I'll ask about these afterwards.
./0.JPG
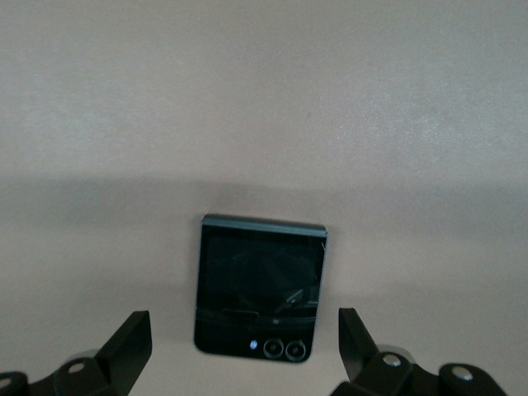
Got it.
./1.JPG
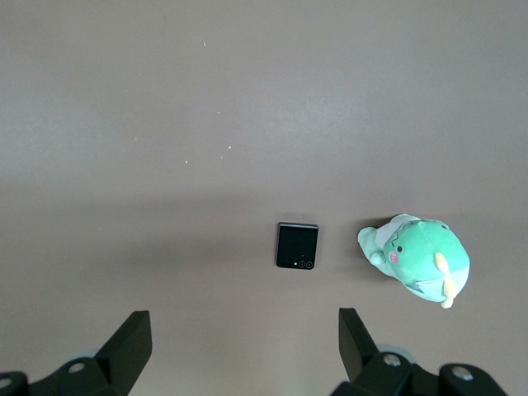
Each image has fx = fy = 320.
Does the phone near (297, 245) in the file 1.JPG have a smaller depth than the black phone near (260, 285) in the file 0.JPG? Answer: nope
